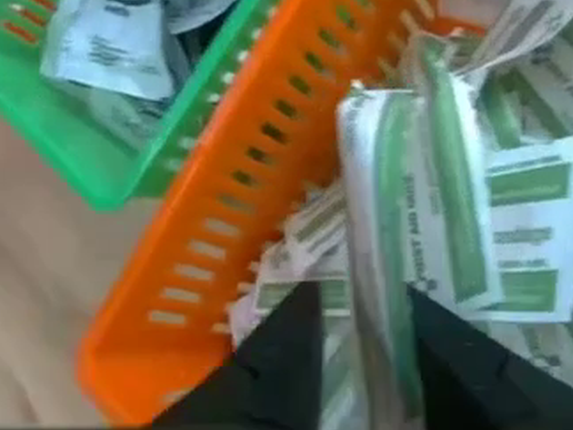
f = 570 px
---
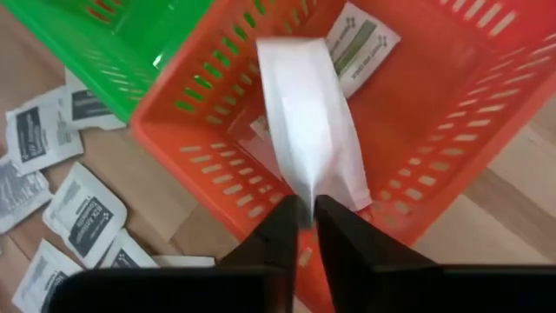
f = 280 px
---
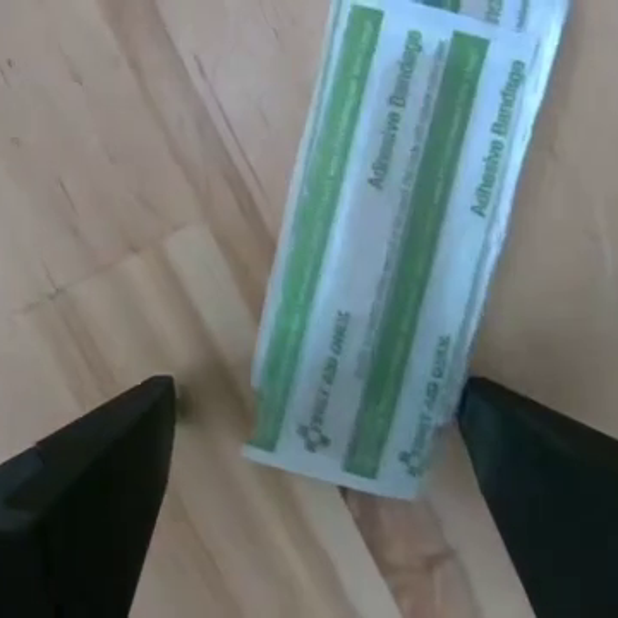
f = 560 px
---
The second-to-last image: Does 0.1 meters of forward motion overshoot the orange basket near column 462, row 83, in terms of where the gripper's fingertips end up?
Yes
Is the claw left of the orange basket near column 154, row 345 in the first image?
No
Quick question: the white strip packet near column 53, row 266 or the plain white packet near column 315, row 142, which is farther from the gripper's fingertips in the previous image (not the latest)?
white strip packet
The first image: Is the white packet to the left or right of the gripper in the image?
right
